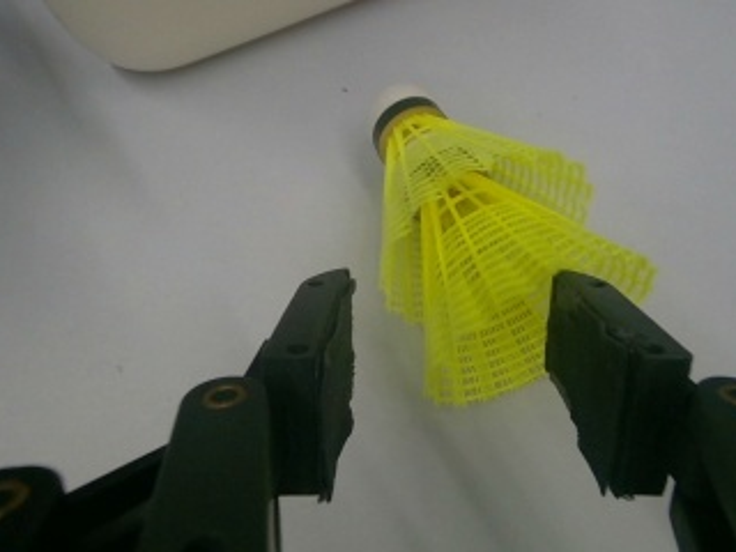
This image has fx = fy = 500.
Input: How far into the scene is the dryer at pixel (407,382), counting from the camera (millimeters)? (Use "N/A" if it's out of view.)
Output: N/A
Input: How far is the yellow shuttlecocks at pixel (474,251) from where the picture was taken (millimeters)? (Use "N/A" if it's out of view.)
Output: 133 mm
